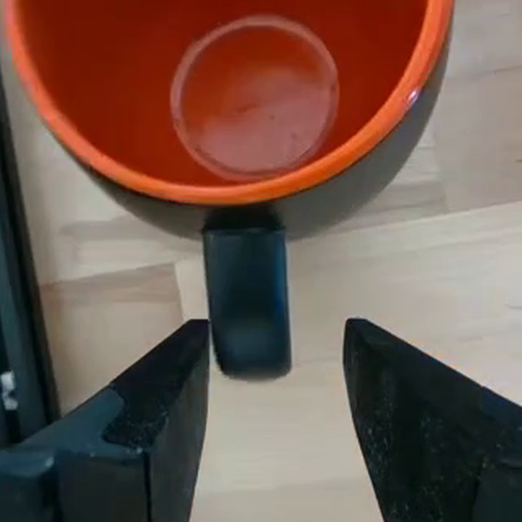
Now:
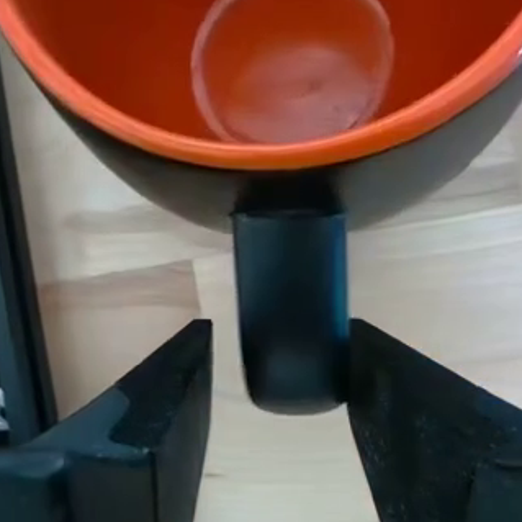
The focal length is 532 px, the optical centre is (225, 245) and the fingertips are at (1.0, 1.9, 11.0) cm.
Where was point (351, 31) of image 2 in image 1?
[302, 71]
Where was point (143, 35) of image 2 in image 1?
[130, 81]
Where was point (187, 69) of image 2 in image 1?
[168, 109]
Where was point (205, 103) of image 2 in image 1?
[184, 137]
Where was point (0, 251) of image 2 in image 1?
[8, 255]
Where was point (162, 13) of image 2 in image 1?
[146, 63]
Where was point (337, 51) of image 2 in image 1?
[293, 88]
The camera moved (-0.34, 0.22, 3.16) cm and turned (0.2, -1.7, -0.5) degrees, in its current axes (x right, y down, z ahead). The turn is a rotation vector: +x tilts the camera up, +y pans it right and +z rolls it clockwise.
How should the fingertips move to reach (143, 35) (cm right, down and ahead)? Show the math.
Same point in image 1: (130, 81)
Lens distortion: small
Corrected for the turn = (130, 81) rotated by (-0.2, 1.7, 0.5) degrees = (148, 83)
Parallax in y = 83 − 35 = 48 px
Pixels from centre = 83 − 245 = -162 px
Depth = (focal length × move down − pixels from centre × move ahead) / parallax = (532 × 0.22 − (-162) × 3.16) / 48 = (117.04 − (-511.92)) / 48 = 628.96 / 48 = 13.1 cm
Right of the camera = (x − centre x) × depth / focal length = (143 − 225) × 13.1 / 532 = -2.0 cm
Down from the camera = (y − centre y) × depth / focal length = (35 − 245) × 13.1 / 532 = -5.2 cm
From the fingertips = (right, down, depth) − fingertips = (-2.0, -5.2, 13.1) − (1.0, 1.9, 11.0) = (-3.0, -7.1, 2.1) cm
If I closed now, would that point be between the fingertips? no
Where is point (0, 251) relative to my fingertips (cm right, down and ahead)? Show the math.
Same point in image 1: (8, 255)
Lens distortion: small
Corrected for the turn = (8, 255) rotated by (-0.2, 1.7, 0.5) degrees = (26, 255)
Parallax in x = 26 − 0 = 26 px
Pixels from centre = 26 − 225 = -199 px
Depth = (focal length × move right − pixels from centre × move ahead) / parallax = (532 × (-0.34) − (-199) × 3.16) / 26 = (-180.88 − (-628.84)) / 26 = 447.96 / 26 = 17.2 cm
Right of the camera = (x − centre x) × depth / focal length = (0 − 225) × 17.2 / 532 = -7.3 cm
Down from the camera = (y − centre y) × depth / focal length = (251 − 245) × 17.2 / 532 = 0.2 cm
From the fingertips = (right, down, depth) − fingertips = (-7.3, 0.2, 17.2) − (1.0, 1.9, 11.0) = (-8.3, -1.7, 6.2) cm
If I closed now, would that point be between the fingertips? no
